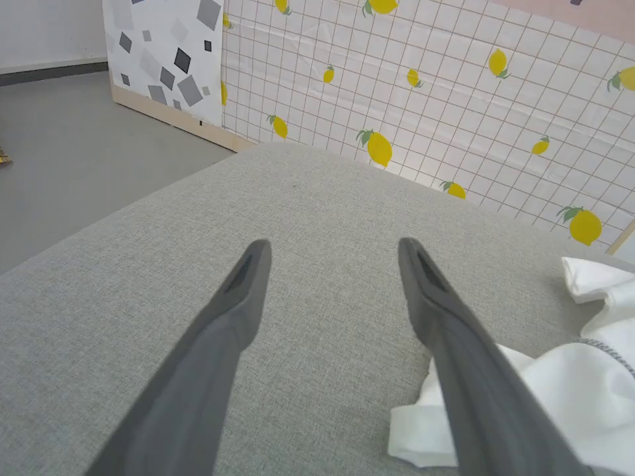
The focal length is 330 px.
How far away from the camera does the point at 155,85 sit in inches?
46.05

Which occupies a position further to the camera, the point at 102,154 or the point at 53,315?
the point at 102,154

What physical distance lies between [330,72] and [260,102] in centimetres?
26.0

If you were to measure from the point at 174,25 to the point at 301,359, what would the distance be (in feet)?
3.912

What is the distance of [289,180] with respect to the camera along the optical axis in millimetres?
394

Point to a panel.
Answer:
[462, 100]

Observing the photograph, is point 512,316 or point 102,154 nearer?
point 512,316

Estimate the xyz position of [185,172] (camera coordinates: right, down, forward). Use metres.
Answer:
(-0.422, -0.213, 1.031)

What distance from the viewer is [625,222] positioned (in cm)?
77.1

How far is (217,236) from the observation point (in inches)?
11.60

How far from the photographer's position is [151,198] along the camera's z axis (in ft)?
1.098

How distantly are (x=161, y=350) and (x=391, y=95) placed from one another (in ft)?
2.793

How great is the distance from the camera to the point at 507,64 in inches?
28.22

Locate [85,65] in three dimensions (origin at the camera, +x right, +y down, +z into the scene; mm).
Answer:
(-1110, -826, 1488)

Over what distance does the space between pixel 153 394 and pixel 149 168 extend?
3.653 ft

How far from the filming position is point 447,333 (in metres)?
0.074

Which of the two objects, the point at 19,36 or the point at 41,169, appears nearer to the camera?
the point at 41,169

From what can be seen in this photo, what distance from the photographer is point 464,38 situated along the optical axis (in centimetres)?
72.5
